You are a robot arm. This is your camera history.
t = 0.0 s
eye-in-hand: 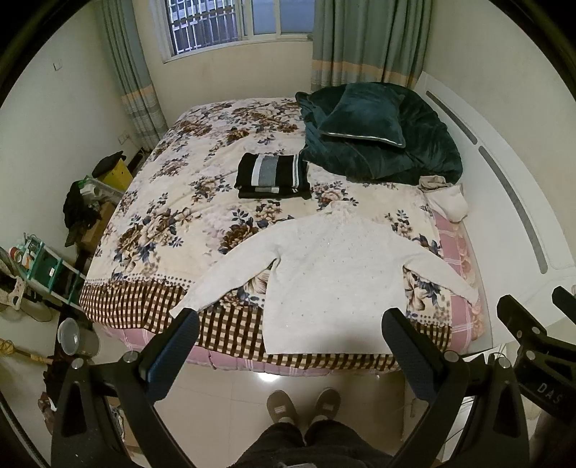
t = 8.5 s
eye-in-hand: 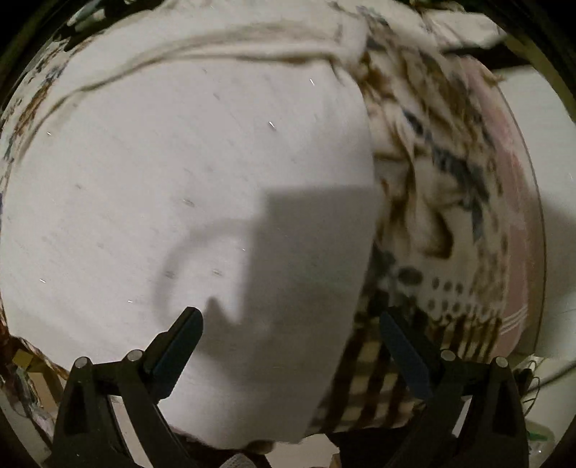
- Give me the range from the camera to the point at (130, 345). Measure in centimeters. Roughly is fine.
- In this image, the depth of the point at (130, 345) is roughly 15 centimetres.
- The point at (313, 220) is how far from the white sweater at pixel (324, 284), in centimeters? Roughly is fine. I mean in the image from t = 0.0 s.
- Going straight from the white sweater at pixel (324, 284) to the point at (313, 220) covers 26 centimetres.
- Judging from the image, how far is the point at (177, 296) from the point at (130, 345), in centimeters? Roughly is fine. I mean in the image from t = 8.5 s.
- The distance separating the point at (177, 296) and the point at (130, 345) is roughly 8 centimetres.
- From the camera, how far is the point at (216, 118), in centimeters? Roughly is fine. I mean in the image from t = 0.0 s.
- Seen from the camera, the point at (216, 118) lies at a depth of 132 centimetres.
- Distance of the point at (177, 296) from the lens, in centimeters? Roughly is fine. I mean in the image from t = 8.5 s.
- From where the picture was taken, the point at (177, 296) is about 18 centimetres away.
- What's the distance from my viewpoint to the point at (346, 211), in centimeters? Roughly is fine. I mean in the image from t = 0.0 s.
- Along the camera's viewing axis, the point at (346, 211) is 86 centimetres out.
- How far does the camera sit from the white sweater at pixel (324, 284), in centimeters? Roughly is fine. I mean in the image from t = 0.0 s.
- The white sweater at pixel (324, 284) lies at roughly 68 centimetres from the camera.
